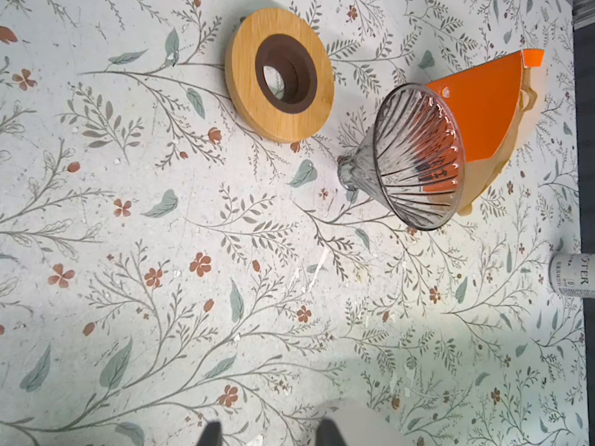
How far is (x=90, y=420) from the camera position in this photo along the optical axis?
254 millimetres

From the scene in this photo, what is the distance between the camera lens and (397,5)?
1.489 feet

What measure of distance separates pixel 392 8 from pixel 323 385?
0.37 metres

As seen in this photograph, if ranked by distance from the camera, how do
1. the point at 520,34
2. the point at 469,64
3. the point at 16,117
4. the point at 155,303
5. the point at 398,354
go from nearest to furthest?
the point at 16,117, the point at 155,303, the point at 398,354, the point at 469,64, the point at 520,34

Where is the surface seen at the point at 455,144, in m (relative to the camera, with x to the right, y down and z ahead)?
(0.134, -0.064, 0.363)

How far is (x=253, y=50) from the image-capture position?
12.21 inches

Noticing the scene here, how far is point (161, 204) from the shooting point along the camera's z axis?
0.942 feet

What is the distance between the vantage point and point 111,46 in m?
0.27

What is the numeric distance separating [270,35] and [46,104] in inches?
6.71

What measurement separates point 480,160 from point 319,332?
0.717 ft

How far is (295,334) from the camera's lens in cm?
35.2

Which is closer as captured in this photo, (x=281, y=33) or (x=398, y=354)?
(x=281, y=33)

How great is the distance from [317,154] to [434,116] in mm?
104

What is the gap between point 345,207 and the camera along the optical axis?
1.295 ft

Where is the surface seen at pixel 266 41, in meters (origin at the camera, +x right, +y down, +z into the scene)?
(-0.026, -0.134, 0.317)

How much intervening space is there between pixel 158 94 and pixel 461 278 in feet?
1.26

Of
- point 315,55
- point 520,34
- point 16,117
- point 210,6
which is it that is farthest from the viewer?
point 520,34

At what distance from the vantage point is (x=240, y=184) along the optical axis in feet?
1.07

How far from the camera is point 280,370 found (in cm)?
34.2

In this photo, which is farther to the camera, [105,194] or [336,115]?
[336,115]

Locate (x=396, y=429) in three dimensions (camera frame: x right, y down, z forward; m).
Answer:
(0.093, 0.185, 0.411)

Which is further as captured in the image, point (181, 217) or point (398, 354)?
point (398, 354)

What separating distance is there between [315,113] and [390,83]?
0.14 meters
